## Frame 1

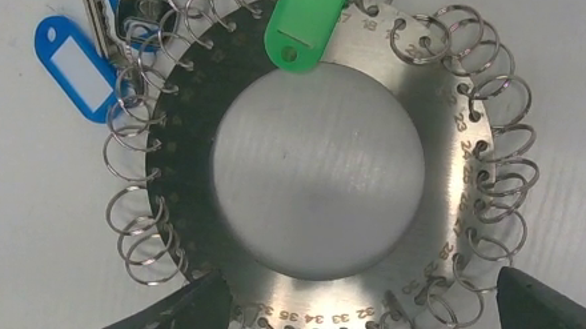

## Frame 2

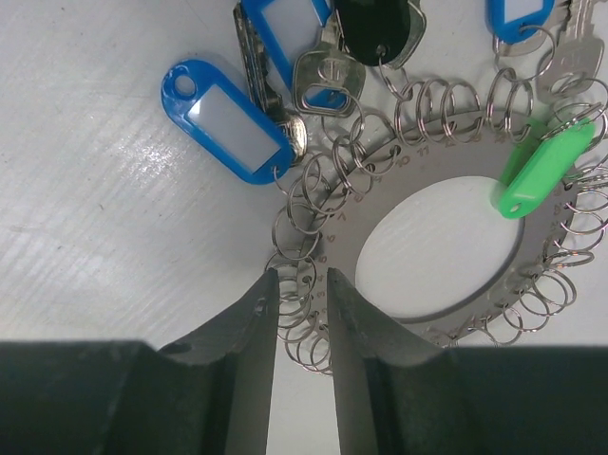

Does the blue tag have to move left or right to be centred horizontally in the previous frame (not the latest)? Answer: right
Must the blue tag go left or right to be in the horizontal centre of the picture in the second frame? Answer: right
